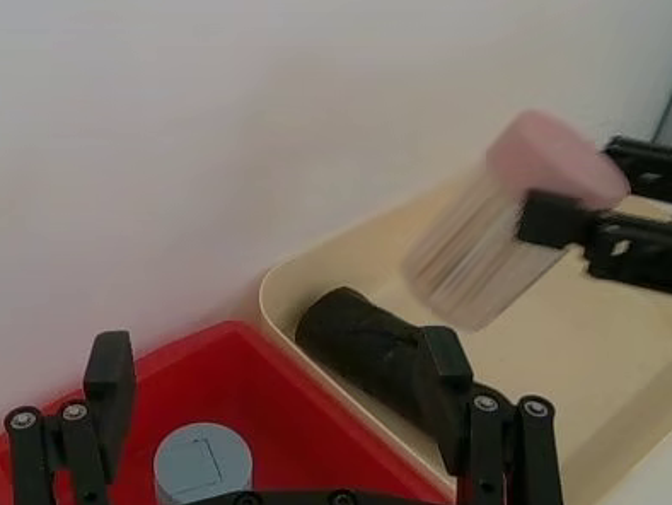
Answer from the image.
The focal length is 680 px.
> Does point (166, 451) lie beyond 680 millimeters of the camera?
no
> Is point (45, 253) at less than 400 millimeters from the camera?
yes
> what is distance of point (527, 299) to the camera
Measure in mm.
596
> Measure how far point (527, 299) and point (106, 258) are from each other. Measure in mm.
374
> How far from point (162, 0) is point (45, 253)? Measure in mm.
138
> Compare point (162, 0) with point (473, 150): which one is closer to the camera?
point (162, 0)
